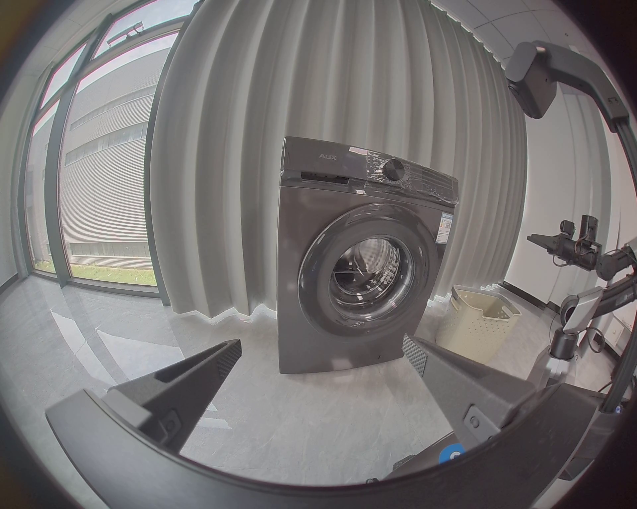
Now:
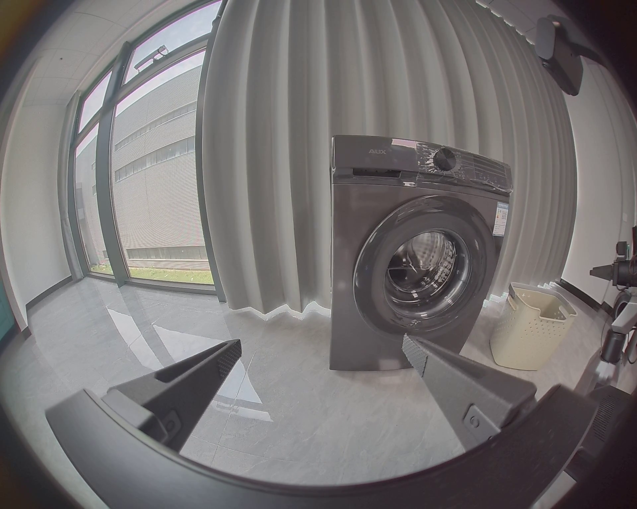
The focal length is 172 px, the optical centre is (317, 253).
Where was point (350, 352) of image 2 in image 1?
[299, 355]
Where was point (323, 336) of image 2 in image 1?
[273, 339]
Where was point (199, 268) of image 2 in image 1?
[144, 267]
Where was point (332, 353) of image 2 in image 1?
[281, 356]
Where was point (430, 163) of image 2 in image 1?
[379, 172]
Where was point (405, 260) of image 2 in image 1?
[352, 264]
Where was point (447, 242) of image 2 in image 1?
[392, 248]
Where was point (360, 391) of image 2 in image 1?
[312, 393]
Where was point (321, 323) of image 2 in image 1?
[270, 326]
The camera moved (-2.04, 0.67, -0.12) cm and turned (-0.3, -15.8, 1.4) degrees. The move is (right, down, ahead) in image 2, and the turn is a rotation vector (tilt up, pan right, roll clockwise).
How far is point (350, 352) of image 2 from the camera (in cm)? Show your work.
Same point in image 1: (299, 355)
Lens distortion: too large to triangulate
Estimated depth ≈ 58.9 cm
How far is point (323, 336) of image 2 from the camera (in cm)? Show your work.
Same point in image 1: (273, 339)
Lens distortion: too large to triangulate
Estimated depth ≈ 85.8 cm
